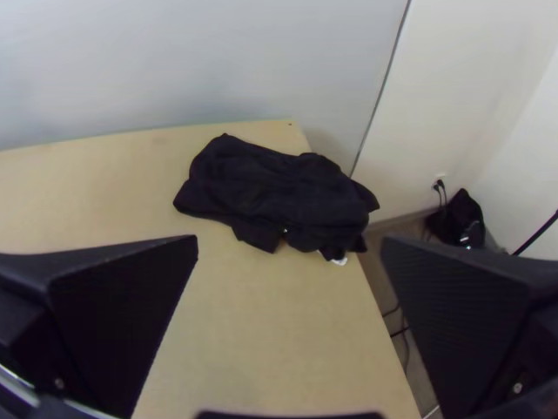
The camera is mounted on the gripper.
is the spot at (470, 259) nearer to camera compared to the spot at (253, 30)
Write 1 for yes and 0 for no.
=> 1
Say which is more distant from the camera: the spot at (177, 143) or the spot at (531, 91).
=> spot at (531, 91)
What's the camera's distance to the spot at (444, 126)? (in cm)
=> 97.9
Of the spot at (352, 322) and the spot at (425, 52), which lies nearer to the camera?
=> spot at (352, 322)
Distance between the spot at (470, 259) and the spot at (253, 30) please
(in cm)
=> 62.1
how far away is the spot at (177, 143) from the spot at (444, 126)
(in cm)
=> 94.3
